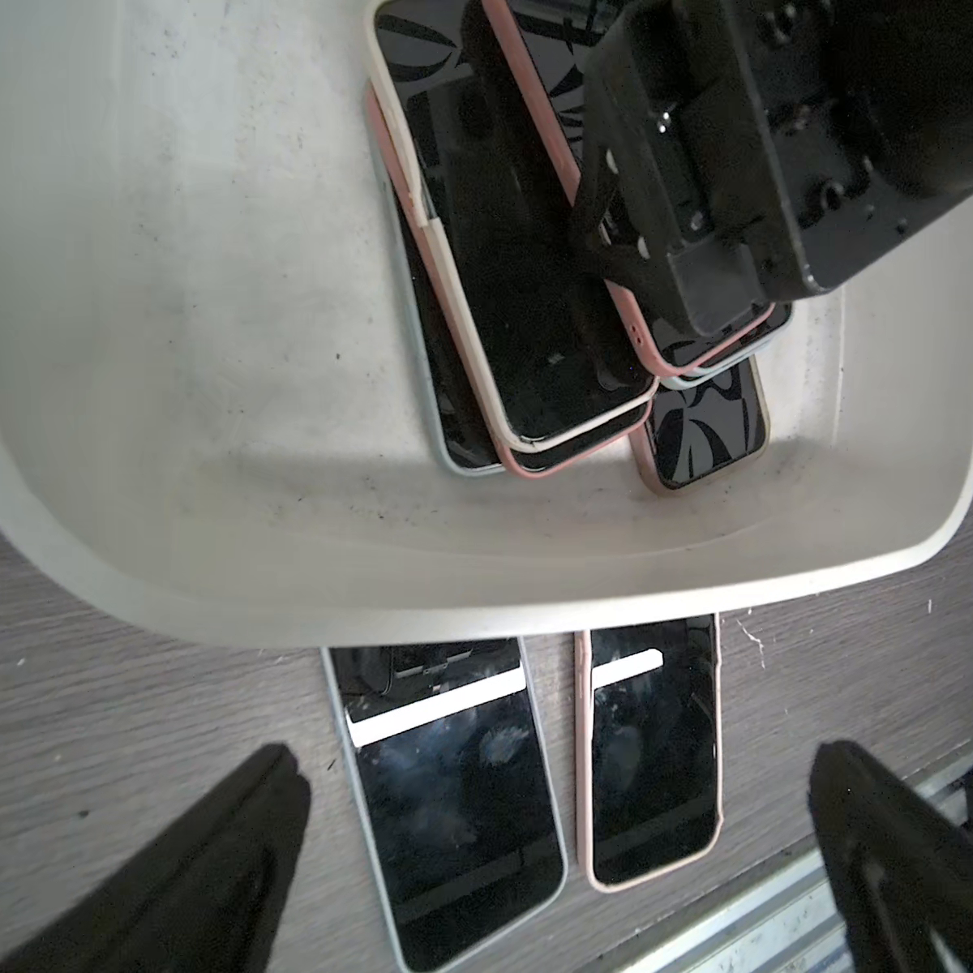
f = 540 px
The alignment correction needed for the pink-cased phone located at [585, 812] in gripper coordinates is 19 millimeters to the right and 147 millimeters down.
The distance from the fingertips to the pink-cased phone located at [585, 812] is 173 millimeters.
